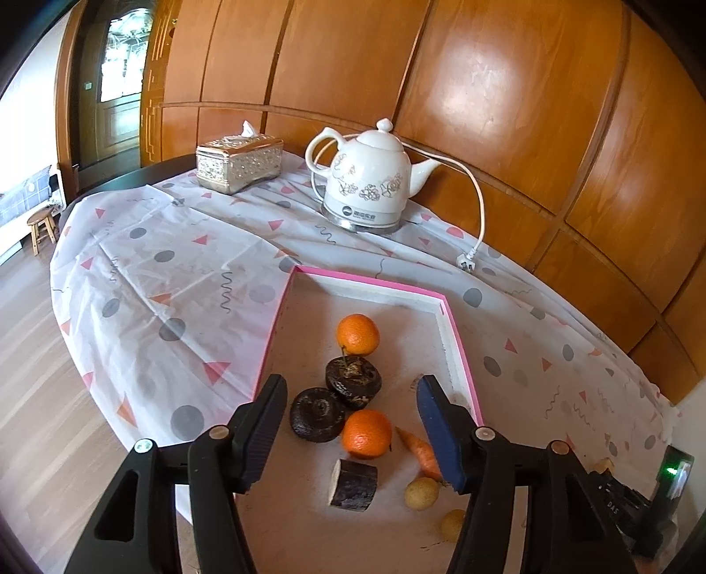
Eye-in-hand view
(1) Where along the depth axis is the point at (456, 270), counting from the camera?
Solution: Approximately 38.4 cm.
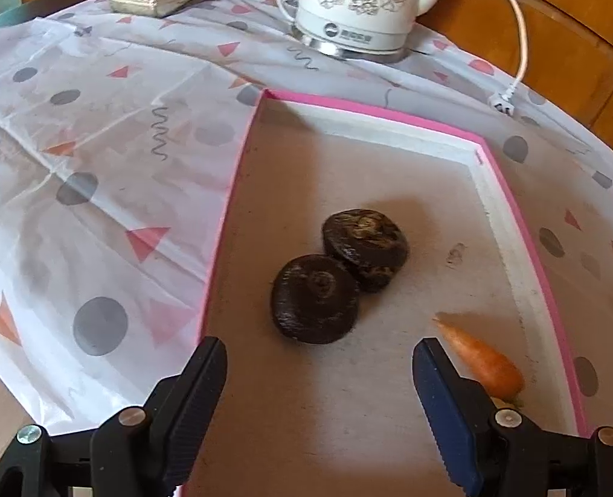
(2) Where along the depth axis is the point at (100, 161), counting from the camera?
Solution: Approximately 22.6 cm.
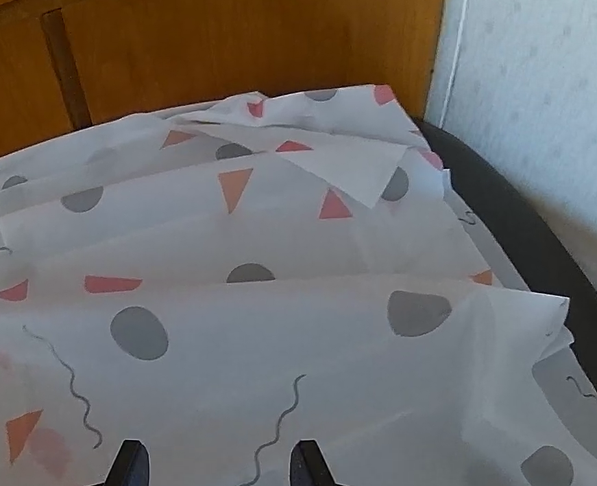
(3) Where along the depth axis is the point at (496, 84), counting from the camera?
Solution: Approximately 39.2 cm.
